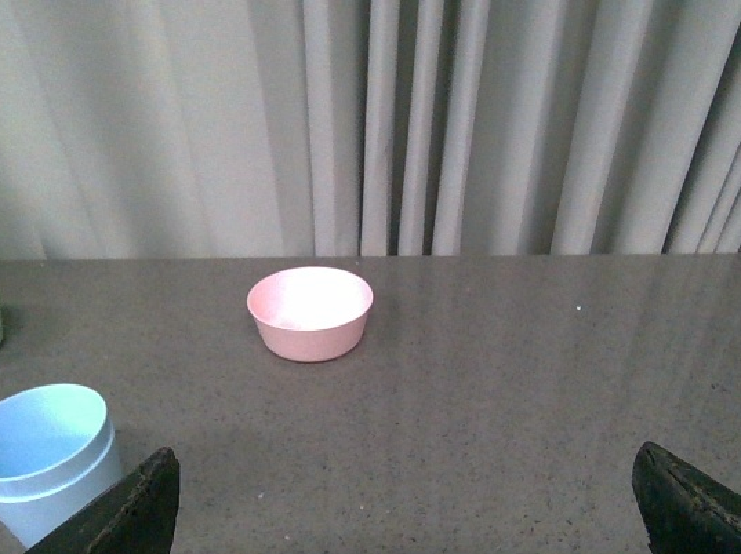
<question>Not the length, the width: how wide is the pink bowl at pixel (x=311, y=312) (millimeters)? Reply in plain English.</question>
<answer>The pink bowl at pixel (x=311, y=312) is approximately 113 mm in width.</answer>
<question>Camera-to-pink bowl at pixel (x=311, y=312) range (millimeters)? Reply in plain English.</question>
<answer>The distance from the camera to the pink bowl at pixel (x=311, y=312) is 577 mm.</answer>
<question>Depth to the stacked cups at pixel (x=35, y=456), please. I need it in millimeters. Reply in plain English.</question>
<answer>In this image, the depth of the stacked cups at pixel (x=35, y=456) is roughly 343 mm.</answer>
